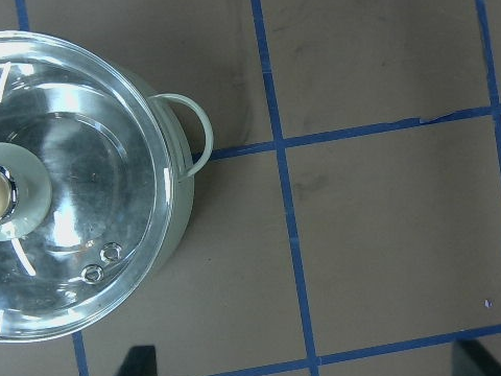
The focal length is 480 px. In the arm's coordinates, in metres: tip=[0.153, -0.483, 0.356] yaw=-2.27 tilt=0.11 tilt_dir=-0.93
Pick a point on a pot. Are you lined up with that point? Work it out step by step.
Pot: pixel (61, 170)
Going straight down, the gripper lands at: (269, 233)
Gap right in the image ≈ -0.186 m
Gap up in the image ≈ 0.068 m
Image right, in the arm's axes = (cos(yaw), sin(yaw)) = (cos(-2.27), sin(-2.27)) = (-0.644, -0.765)
Image up, in the arm's axes = (-sin(yaw), cos(yaw)) = (0.765, -0.644)
Move = gap right · image right + gap up · image up = -0.186 · (-0.644, -0.765) + 0.068 · (0.765, -0.644) = (0.172, 0.098) m
Goal = tip + move = (0.153, -0.483) + (0.172, 0.098) = (0.325, -0.385) m
Length of the move = √(0.172² + 0.098²) = 0.198 m
Lined up (within 0.02 m)? 0.198 ≥ 0.02, so no
